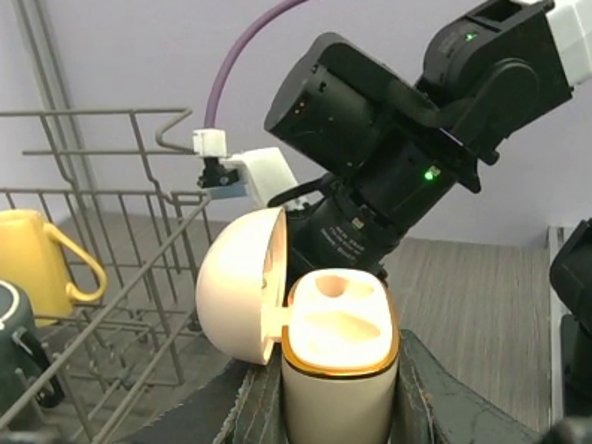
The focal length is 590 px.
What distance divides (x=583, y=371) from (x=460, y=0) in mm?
445

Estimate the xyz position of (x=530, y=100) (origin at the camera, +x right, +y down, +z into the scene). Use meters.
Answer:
(0.129, -0.067, 0.318)

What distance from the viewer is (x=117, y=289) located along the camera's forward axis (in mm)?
727

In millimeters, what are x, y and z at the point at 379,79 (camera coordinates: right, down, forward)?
(47, -79, 332)

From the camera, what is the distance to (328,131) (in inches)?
13.08

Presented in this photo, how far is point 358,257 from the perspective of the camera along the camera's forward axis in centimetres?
37.6

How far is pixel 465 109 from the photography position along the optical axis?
0.32 m

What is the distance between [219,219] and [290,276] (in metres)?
0.52

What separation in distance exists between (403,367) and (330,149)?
24.0 cm

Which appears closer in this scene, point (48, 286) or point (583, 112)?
point (48, 286)

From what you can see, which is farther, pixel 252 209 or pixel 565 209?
pixel 252 209

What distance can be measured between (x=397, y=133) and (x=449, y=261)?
1.314 ft

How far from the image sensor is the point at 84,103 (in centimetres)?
92.9

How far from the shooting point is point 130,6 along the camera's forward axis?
0.83 m

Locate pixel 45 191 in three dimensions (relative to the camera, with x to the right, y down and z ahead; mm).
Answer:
(-241, -28, 594)

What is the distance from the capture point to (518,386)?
503mm

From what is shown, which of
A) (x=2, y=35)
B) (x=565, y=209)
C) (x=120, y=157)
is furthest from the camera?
(x=120, y=157)

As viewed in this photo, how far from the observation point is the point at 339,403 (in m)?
0.10

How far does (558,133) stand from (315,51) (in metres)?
0.49

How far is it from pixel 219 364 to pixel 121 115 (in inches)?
19.06

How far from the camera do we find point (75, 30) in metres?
0.88

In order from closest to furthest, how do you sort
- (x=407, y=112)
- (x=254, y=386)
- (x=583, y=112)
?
(x=254, y=386) → (x=407, y=112) → (x=583, y=112)

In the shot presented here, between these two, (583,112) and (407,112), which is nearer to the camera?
(407,112)
